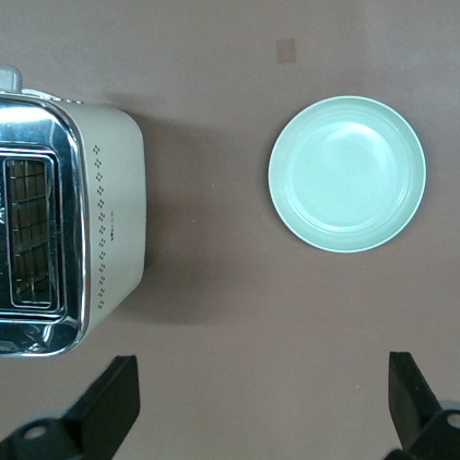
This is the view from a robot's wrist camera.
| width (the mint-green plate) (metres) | 0.199 |
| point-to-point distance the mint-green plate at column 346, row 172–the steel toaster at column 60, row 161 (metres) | 0.327 |
